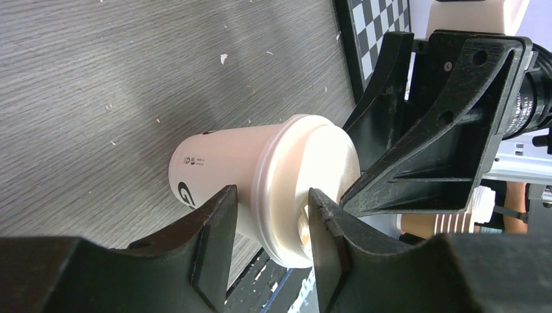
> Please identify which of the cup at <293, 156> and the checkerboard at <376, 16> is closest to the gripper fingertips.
cup
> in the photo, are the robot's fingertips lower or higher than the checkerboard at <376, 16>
lower
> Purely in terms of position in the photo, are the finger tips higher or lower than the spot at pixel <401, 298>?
higher
